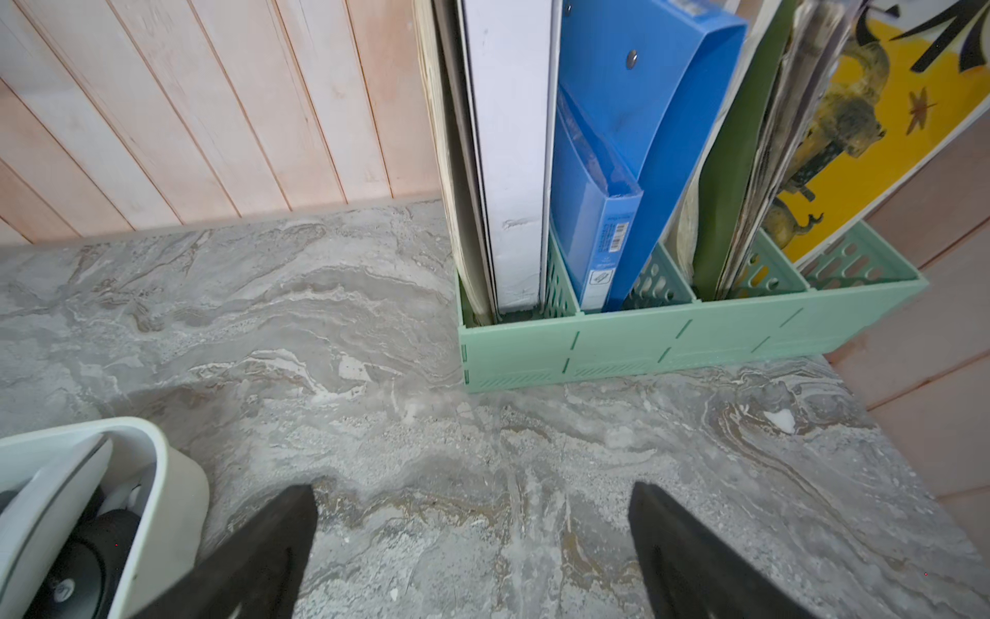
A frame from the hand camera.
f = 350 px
what sideways move puts the gripper in line with the mint-green file organizer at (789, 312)?
1. left by 224 mm
2. right by 224 mm
Answer: 2.
Checking: how far is the mint-green file organizer from my camera right now?
1. 53 mm
2. 248 mm
3. 115 mm
4. 534 mm
Answer: 2.
